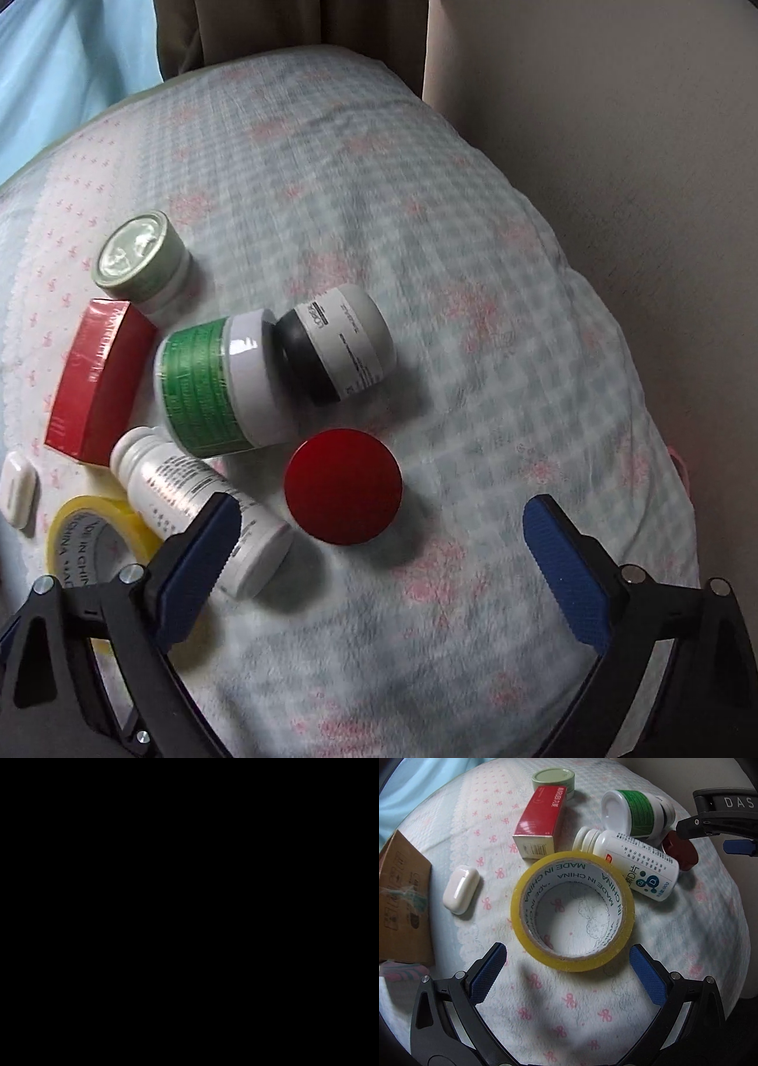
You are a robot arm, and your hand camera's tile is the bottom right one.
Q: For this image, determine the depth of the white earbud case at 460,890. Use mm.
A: 113
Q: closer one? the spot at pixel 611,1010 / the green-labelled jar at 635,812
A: spot at pixel 611,1010
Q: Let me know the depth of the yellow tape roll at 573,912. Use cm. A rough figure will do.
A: 12
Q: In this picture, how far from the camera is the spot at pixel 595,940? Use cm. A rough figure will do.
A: 11
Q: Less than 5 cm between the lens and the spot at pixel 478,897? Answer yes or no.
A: no
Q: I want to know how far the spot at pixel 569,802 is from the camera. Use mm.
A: 161
